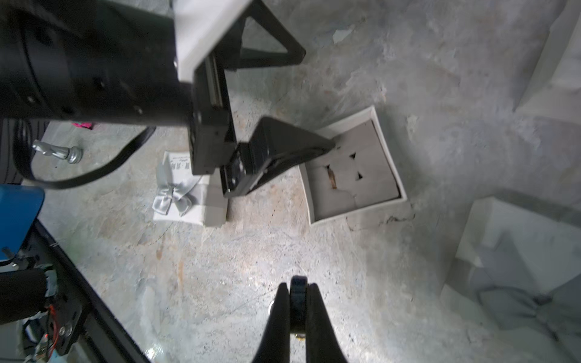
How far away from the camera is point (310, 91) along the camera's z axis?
0.725 feet

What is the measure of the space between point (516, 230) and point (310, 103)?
18.4 cm

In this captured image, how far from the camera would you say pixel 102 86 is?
9.1 centimetres

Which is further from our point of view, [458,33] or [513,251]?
[458,33]

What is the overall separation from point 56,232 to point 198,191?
35.0cm

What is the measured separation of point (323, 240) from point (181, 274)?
173 mm

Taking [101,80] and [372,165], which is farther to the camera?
[372,165]

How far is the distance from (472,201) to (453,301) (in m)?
0.070

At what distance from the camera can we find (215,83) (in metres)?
0.103

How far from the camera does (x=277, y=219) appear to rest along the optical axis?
20.7 cm

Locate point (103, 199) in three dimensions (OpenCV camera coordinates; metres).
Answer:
(-0.299, 0.029, 0.316)

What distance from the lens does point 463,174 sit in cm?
16.0

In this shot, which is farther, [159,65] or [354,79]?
[354,79]

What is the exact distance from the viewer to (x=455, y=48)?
0.179 m

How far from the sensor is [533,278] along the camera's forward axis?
0.388 ft

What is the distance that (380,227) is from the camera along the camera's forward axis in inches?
6.84

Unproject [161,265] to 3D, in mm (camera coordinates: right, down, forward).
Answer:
(-166, 99, 251)

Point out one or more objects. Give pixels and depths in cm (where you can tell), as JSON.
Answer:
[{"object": "lift-off lid box", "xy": [353, 201], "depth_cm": 16.3}, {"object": "black ring", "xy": [297, 290]}, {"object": "grey bow", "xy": [185, 194], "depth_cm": 20.1}]
